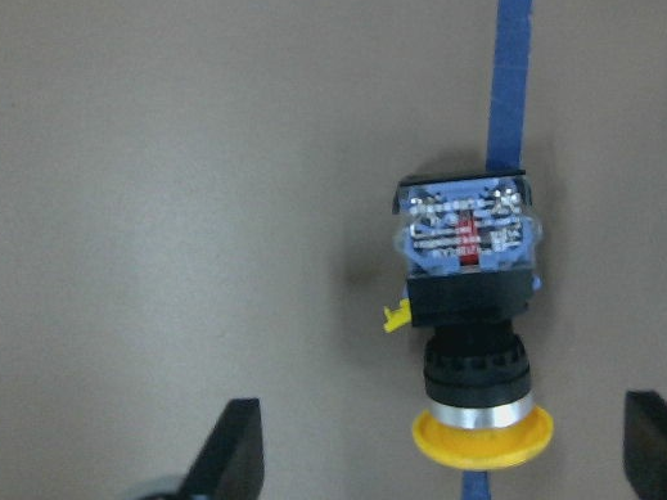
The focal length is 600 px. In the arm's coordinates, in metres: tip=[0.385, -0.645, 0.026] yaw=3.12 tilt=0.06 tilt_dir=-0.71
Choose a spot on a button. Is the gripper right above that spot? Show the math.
Button: at (471, 307)
Where the gripper would land: (438, 407)
Gap right in the picture: about 0.009 m
Gap up in the picture: about 0.028 m
Picture right, in the arm's axes = (cos(yaw), sin(yaw)) = (cos(3.12), sin(3.12)) = (-1.000, 0.022)
Picture up, in the arm's axes = (-sin(yaw), cos(yaw)) = (-0.022, -1.000)
Move = gap right * picture right + gap up * picture up = 0.009 * (-1.000, 0.022) + 0.028 * (-0.022, -1.000) = (-0.010, -0.028) m
Goal = tip + move = (0.385, -0.645) + (-0.010, -0.028) = (0.375, -0.673) m
Length of the move = sqrt((-0.010)^2 + (-0.028)^2) = 0.030 m
Lined up (within 0.02 m)? 0.030 >= 0.02, so no
